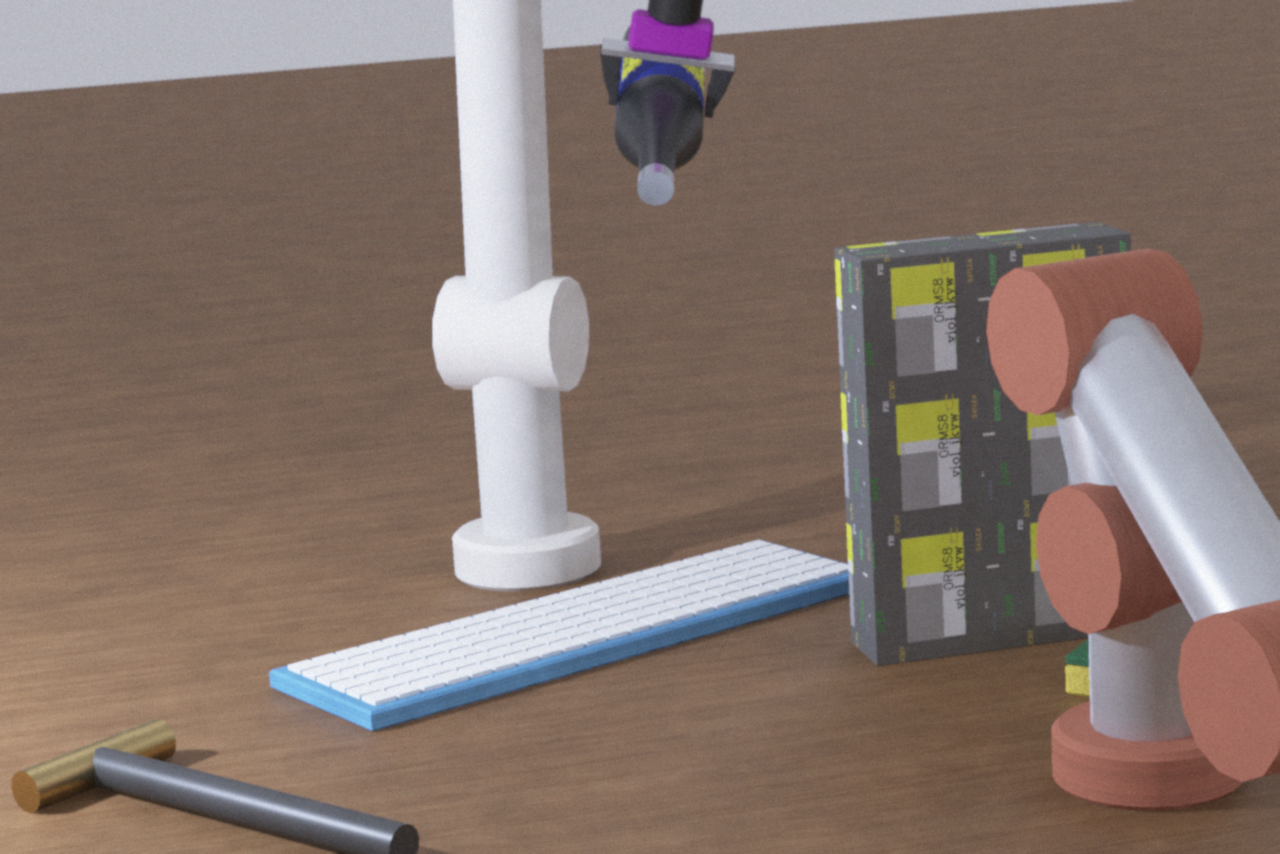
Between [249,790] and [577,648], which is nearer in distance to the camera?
[249,790]

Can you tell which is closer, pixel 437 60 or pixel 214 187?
pixel 214 187

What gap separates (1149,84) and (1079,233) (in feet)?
10.523

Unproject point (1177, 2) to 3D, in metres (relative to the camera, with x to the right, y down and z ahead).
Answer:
(1.233, -0.974, 6.512)

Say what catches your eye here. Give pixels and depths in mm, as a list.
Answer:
- keyboard [561, 634]: 1966 mm
- box [945, 447]: 1886 mm

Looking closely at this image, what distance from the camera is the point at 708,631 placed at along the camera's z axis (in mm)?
1995

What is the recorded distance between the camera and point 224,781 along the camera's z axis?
168.6 centimetres

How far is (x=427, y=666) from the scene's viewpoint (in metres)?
1.911

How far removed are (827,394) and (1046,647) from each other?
2.717 feet

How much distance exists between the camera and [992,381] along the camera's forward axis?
6.180ft

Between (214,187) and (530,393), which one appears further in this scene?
(214,187)

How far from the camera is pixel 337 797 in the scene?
67.76 inches

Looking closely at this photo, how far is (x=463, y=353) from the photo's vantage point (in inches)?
83.15

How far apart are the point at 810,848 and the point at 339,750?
0.356 metres

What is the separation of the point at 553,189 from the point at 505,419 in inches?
81.93

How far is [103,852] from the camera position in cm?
165.4

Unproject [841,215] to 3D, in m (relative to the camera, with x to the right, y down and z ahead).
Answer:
(0.269, -0.282, 3.784)

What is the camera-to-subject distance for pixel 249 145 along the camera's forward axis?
490.6 cm
